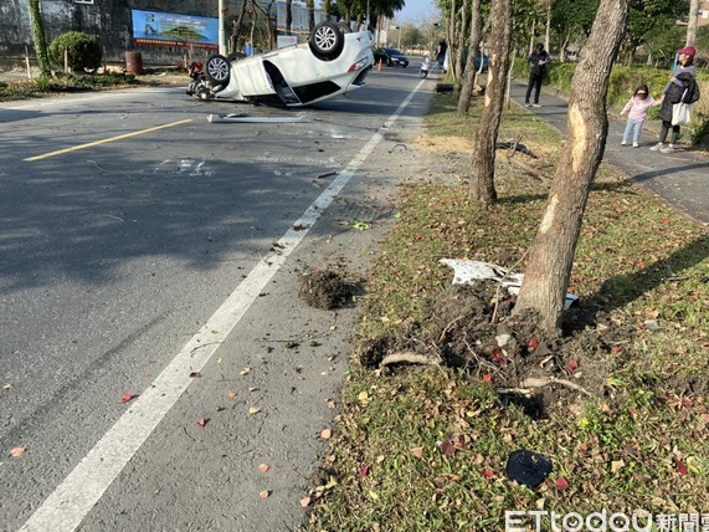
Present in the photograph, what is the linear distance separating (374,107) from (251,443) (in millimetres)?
17682

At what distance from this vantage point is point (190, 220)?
20.7 feet

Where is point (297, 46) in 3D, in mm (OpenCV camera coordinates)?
(-1543, -5929, 15260)

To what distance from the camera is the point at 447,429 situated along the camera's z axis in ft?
9.68

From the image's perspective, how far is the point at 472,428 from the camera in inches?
117

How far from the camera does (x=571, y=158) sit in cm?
369

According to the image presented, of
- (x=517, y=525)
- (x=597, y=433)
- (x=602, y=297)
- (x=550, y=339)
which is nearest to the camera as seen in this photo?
(x=517, y=525)

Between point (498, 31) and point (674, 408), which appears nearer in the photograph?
point (674, 408)

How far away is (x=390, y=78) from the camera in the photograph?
3760 cm

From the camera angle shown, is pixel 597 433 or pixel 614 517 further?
pixel 597 433

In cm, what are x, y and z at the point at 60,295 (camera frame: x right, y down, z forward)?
(-229, 23, 440)

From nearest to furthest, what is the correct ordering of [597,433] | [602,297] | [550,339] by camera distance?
[597,433]
[550,339]
[602,297]

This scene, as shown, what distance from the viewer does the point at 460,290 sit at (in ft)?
14.2

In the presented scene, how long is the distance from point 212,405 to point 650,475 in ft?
7.52

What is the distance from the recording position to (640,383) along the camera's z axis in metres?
3.34

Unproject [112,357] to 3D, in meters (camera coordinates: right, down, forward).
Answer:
(-1.55, 0.58, 3.61)

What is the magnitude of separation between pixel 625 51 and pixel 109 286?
136 feet

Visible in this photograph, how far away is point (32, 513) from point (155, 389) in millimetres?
969

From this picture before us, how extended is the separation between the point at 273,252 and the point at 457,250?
5.94ft

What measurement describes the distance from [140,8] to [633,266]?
39052 millimetres

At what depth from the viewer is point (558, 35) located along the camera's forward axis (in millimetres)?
49251

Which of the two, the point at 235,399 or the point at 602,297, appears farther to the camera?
the point at 602,297

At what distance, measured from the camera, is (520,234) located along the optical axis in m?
6.17
